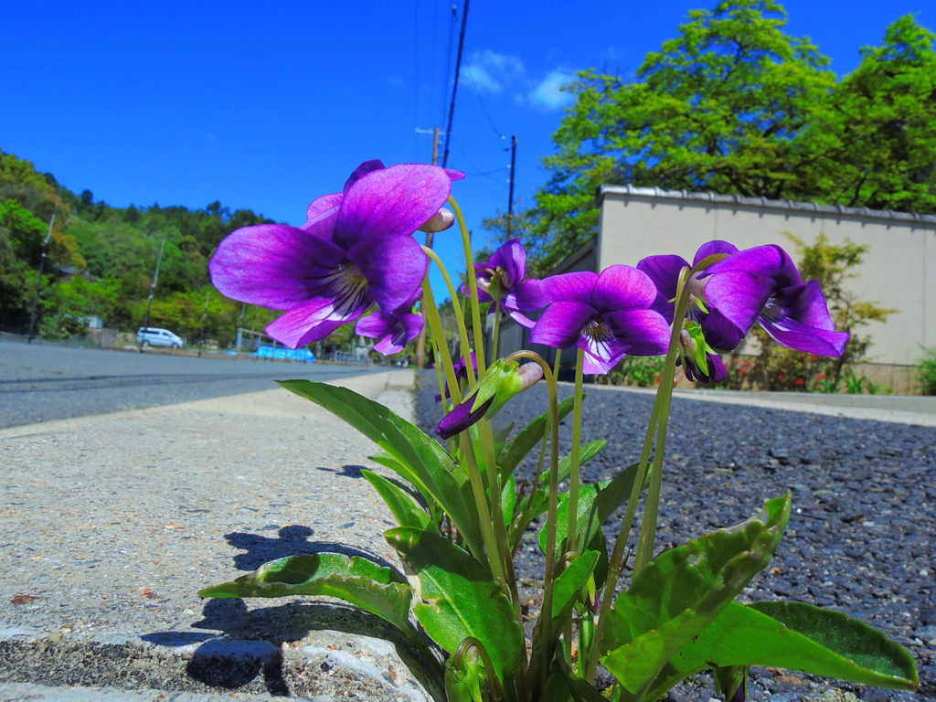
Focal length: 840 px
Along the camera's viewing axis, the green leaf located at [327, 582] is 6 inches out.
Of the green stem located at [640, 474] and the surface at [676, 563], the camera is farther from the green stem located at [640, 474].
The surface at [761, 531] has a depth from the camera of 5 inches.
